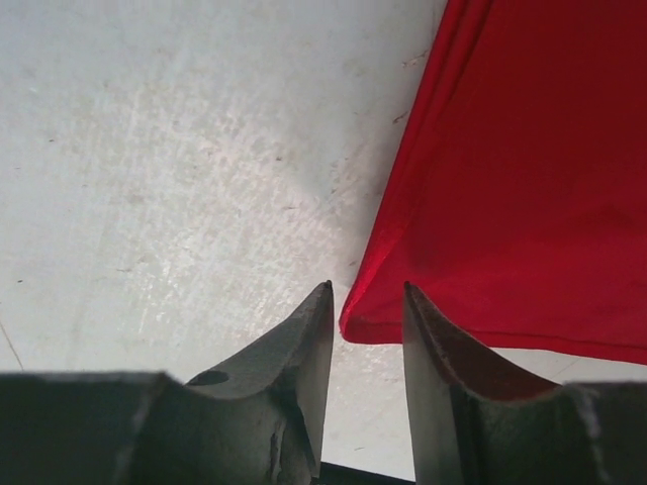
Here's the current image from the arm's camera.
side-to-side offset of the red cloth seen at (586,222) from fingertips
8.4 centimetres right.
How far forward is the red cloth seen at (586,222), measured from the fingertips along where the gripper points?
2.9 centimetres.
